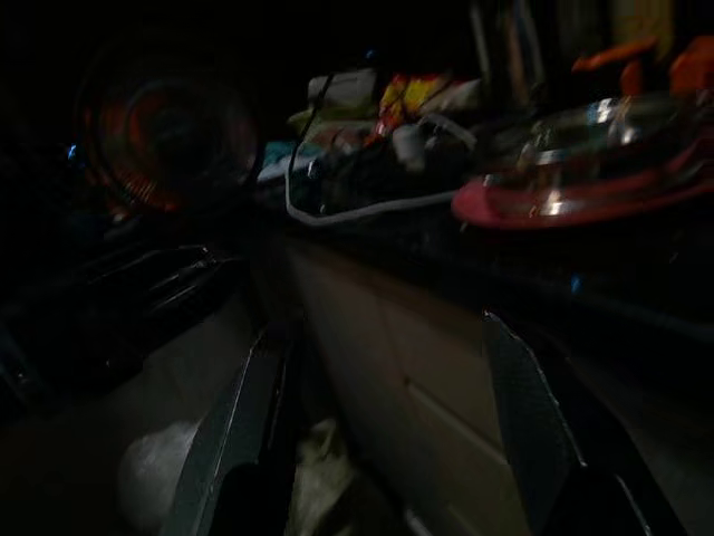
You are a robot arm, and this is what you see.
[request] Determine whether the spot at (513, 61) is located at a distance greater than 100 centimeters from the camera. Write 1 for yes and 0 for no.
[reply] 0
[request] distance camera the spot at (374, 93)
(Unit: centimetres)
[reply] It's 119.1 centimeters away.
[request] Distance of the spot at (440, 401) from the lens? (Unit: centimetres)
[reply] 55.4 centimeters from the camera.
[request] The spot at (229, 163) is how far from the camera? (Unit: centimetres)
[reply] About 86.8 centimeters.
